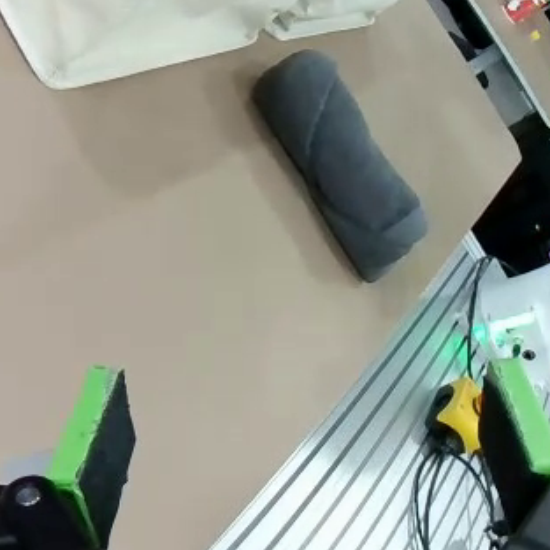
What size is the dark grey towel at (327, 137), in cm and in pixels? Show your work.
Actual size ~ 20.7 cm
Edges: (281, 63), (401, 258)
Size in the image = sqrt((401 - 281)**2 + (258 - 63)**2) = 229 px
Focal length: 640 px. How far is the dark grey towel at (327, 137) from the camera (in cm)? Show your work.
Distance = focal length * actual size / size in the image = 640 * 20.7 / 229 = 57.9 cm
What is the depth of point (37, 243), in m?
0.376
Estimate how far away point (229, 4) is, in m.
0.510
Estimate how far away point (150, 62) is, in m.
0.509
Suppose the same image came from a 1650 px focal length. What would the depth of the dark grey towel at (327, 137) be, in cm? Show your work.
Distance = focal length * actual size / size in the image = 1650 * 20.7 / 229 = 149.1 cm
